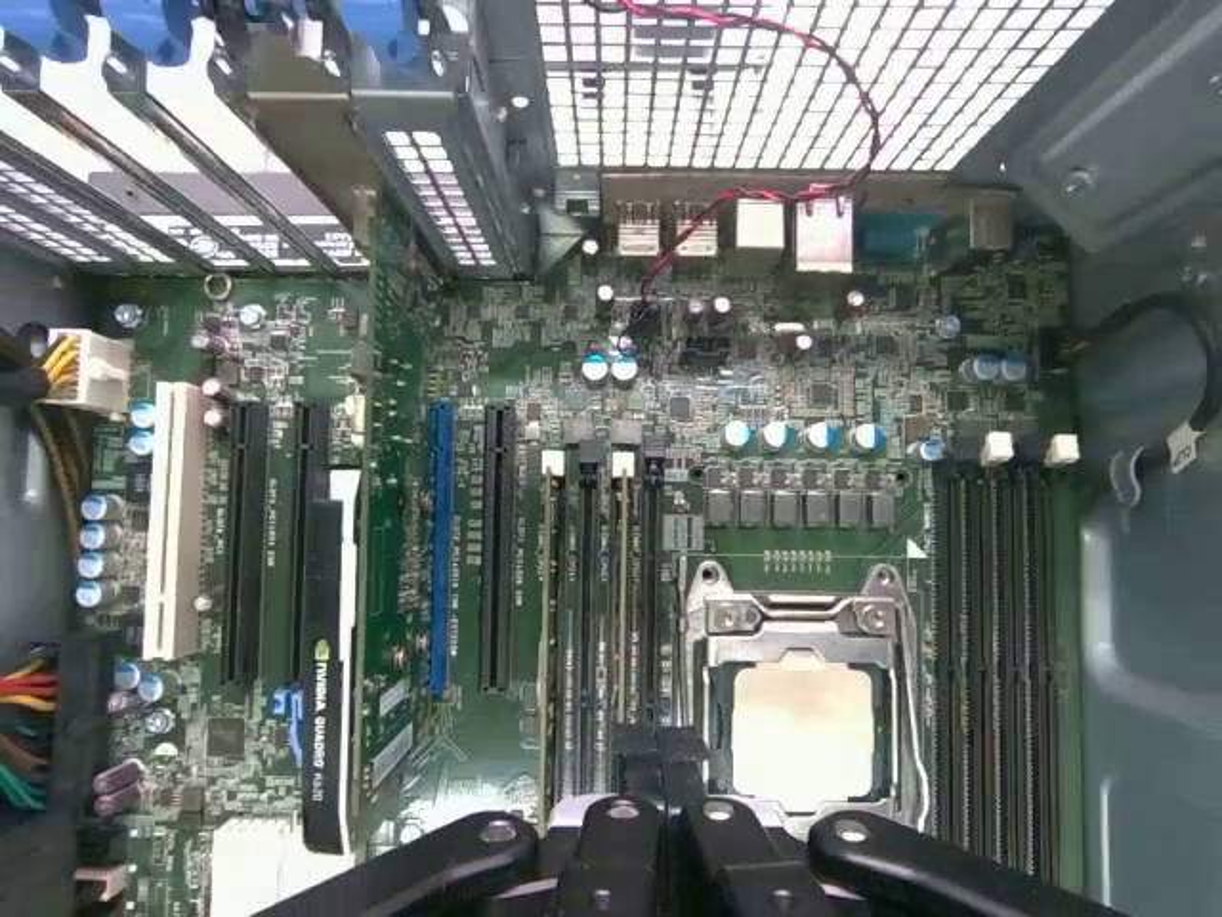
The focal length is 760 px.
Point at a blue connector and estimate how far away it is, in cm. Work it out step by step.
Location: (440, 411)
Endpoints: (441, 402), (441, 694)
Size in pixels = 694 - 402 = 292 px
True size ≈ 9.2 cm
Depth = focal length · true size / size in pixels = 760 · 9.2 / 292 = 23.9 cm
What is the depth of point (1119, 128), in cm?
16.4
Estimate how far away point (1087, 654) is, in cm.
23.8
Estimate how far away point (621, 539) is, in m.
0.242
